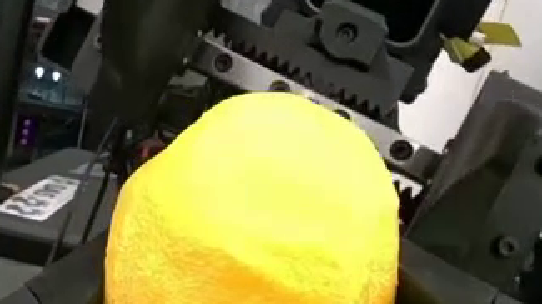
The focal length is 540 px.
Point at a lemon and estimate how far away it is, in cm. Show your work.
Location: (252, 248)
Opposite edges: (105, 265), (396, 265)
Apparent span = 396 - 105 = 291 px
Actual span ≈ 4.1 cm
Depth = focal length × actual span / apparent span = 540 × 4.1 / 291 = 7.6 cm
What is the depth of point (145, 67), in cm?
14.1
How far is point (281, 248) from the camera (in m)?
0.07
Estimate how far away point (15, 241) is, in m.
0.69
